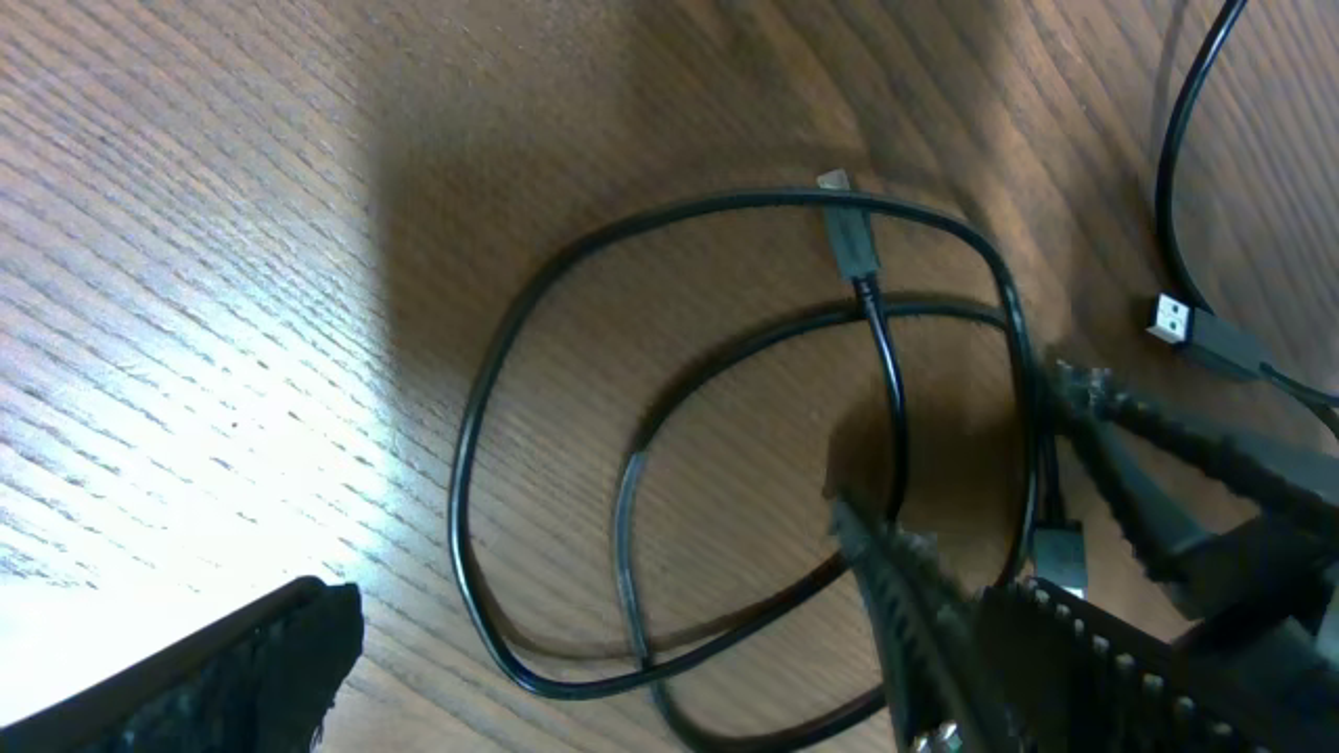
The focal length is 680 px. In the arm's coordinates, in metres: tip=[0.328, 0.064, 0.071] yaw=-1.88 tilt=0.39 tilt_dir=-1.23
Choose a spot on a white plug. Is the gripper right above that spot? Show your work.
White plug: pixel (1168, 327)
Going straight down, the gripper lands at: (570, 440)
Error right in the image ~ 0.190 m
Error up in the image ~ 0.024 m
Image right, in the arm's axes = (cos(yaw), sin(yaw)) = (cos(-1.88), sin(-1.88)) = (-0.304, -0.953)
Image up, in the arm's axes = (-sin(yaw), cos(yaw)) = (0.953, -0.304)
Move = error right * image right + error up * image up = 0.190 * (-0.304, -0.953) + 0.024 * (0.953, -0.304) = (-0.035, -0.188) m
Goal = tip + move = (0.328, 0.064) + (-0.035, -0.188) = (0.293, -0.124) m
Length of the move = sqrt((-0.035)**2 + (-0.188)**2) = 0.191 m
Lined up (within 0.02 m)? 0.191 >= 0.02, so no
